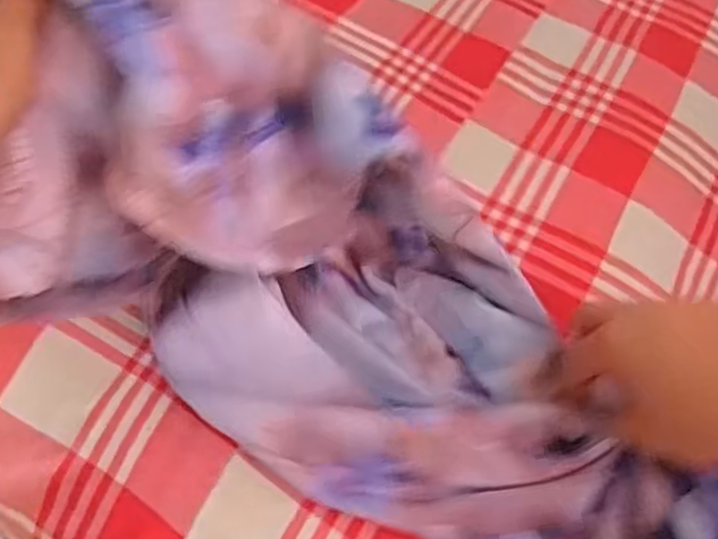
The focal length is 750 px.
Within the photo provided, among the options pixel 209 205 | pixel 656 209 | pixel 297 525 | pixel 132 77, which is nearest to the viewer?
pixel 132 77

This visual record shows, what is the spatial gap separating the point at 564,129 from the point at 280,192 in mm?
282

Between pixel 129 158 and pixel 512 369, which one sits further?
pixel 512 369

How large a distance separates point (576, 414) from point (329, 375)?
0.443ft

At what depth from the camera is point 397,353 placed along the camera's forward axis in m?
0.430

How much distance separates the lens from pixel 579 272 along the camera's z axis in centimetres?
49.4

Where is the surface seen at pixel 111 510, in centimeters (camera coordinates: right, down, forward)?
(-13.5, 13.2, 41.4)

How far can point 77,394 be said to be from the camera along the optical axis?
0.432 meters

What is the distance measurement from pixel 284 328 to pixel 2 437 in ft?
0.571

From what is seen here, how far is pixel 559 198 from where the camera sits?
533 millimetres

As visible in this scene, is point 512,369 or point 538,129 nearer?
point 512,369

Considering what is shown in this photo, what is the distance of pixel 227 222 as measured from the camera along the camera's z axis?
13.85 inches

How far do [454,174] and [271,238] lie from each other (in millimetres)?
195

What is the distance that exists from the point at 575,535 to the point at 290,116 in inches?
9.97

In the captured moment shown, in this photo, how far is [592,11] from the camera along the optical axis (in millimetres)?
657

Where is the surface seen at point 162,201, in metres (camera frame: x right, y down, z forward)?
(-0.085, -0.030, 0.328)

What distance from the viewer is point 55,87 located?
0.324 meters

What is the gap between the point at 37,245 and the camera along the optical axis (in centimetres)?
33.3

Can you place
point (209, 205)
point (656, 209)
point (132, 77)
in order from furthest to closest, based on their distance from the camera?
point (656, 209)
point (209, 205)
point (132, 77)

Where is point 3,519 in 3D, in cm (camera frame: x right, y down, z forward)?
(-20.7, 14.6, 44.2)

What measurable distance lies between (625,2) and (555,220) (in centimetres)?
27.7

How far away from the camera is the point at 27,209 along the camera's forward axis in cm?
32.9
